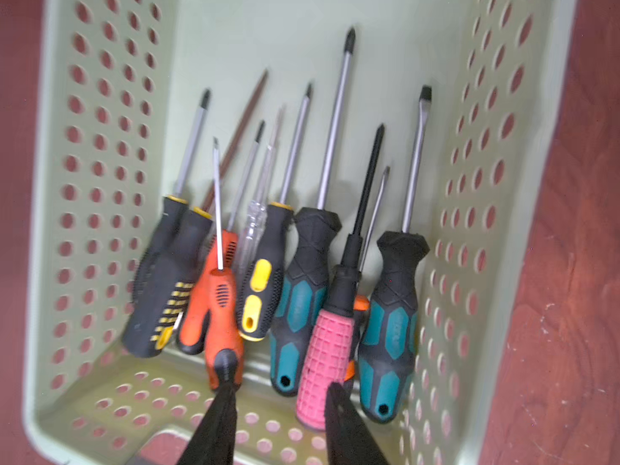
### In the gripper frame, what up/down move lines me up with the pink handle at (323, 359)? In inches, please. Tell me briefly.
It's 1.2 in down.

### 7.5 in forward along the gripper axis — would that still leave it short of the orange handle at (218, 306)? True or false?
False

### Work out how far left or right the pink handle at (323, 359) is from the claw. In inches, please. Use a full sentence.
The off-center distance of the pink handle at (323, 359) from the gripper centerline is 0.7 in to the right.

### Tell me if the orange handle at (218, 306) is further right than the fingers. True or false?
False

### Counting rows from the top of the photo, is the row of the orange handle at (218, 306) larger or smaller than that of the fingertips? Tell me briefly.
The row number is smaller for the orange handle at (218, 306).

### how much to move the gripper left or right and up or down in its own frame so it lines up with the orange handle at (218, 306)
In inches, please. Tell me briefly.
You'd move 1.8 in to the left and 1.0 in down.

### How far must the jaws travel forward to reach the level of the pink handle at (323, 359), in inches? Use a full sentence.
Projected onto the approach axis, the distance from the fingertips to the pink handle at (323, 359) comes to 1.8 in.

